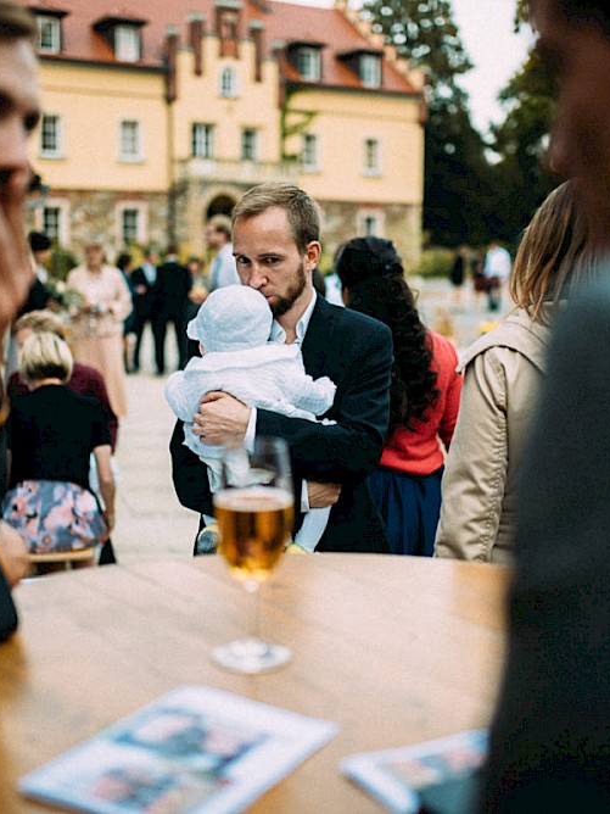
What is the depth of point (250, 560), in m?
1.45
